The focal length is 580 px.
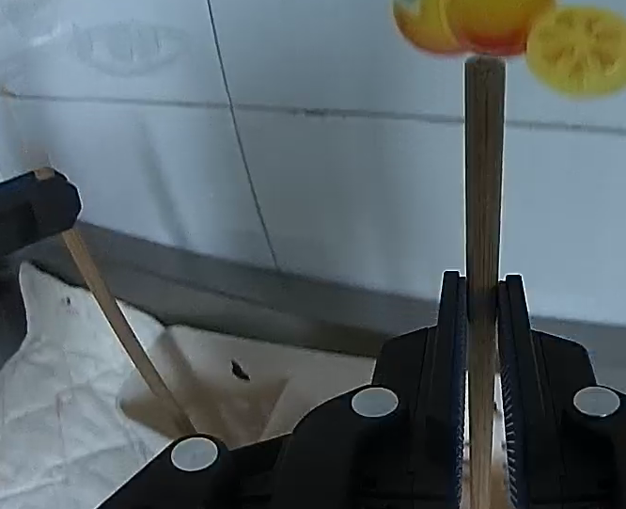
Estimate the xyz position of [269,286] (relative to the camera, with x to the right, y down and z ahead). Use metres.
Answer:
(-0.027, 0.019, 0.350)

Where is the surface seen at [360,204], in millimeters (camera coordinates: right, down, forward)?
(24, -25, 286)

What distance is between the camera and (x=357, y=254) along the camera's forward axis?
31.0cm

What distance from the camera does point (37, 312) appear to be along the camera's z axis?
0.507 m

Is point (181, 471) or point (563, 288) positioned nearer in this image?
point (181, 471)

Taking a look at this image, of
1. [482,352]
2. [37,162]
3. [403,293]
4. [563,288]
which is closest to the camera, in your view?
[482,352]

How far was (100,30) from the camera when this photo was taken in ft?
1.009

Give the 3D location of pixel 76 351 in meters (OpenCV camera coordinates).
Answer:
(-0.213, 0.091, 0.483)

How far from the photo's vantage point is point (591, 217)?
0.227 metres

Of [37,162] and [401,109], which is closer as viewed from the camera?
[401,109]

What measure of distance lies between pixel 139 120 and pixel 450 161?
19.4cm

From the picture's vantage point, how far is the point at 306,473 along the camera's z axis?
0.072 metres

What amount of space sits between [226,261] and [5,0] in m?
0.243

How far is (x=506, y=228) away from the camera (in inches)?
9.94

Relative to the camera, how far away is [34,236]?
0.581 ft

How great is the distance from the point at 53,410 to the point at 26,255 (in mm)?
143

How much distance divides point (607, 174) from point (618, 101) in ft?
0.110

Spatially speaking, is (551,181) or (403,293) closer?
(551,181)

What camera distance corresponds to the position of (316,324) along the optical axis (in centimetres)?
32.7

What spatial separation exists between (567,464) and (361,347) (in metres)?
0.247

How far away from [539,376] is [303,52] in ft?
0.650

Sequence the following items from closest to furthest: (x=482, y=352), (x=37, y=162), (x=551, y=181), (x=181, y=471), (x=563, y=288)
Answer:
(x=181, y=471)
(x=482, y=352)
(x=551, y=181)
(x=563, y=288)
(x=37, y=162)

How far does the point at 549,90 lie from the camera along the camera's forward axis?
0.201m
